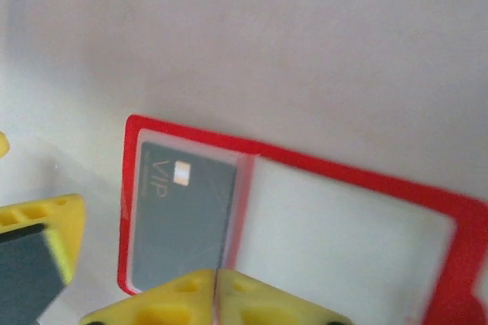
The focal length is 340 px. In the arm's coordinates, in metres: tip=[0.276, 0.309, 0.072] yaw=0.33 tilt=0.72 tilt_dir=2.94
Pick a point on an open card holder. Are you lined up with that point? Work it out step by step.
Open card holder: at (350, 179)
Spot straight below the gripper: (301, 231)
Error right in the picture ≈ 0.019 m
Error up in the picture ≈ 0.024 m
Picture right, in the arm's axes = (cos(yaw), sin(yaw)) = (cos(0.33), sin(0.33)) = (0.946, 0.324)
Picture up, in the arm's axes = (-sin(yaw), cos(yaw)) = (-0.324, 0.946)
Move = error right × picture right + error up × picture up = 0.019 × (0.946, 0.324) + 0.024 × (-0.324, 0.946) = (0.010, 0.029) m
New position = tip + move = (0.276, 0.309) + (0.010, 0.029) = (0.286, 0.338) m
Length of the move = √(0.010² + 0.029²) = 0.031 m
Lined up (within 0.02 m)? 0.031 ≥ 0.02, so no
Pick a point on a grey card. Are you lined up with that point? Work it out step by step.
Grey card: at (182, 215)
Spot straight below the gripper: (301, 231)
Error right in the picture ≈ -0.059 m
Error up in the picture ≈ -0.002 m
Picture right, in the arm's axes = (cos(yaw), sin(yaw)) = (cos(0.33), sin(0.33)) = (0.946, 0.324)
Picture up, in the arm's axes = (-sin(yaw), cos(yaw)) = (-0.324, 0.946)
Move = error right × picture right + error up × picture up = -0.059 × (0.946, 0.324) + (-0.002) × (-0.324, 0.946) = (-0.055, -0.021) m
New position = tip + move = (0.276, 0.309) + (-0.055, -0.021) = (0.221, 0.288) m
Length of the move = √((-0.055)² + (-0.021)²) = 0.059 m
Lined up (within 0.02 m)? 0.059 ≥ 0.02, so no
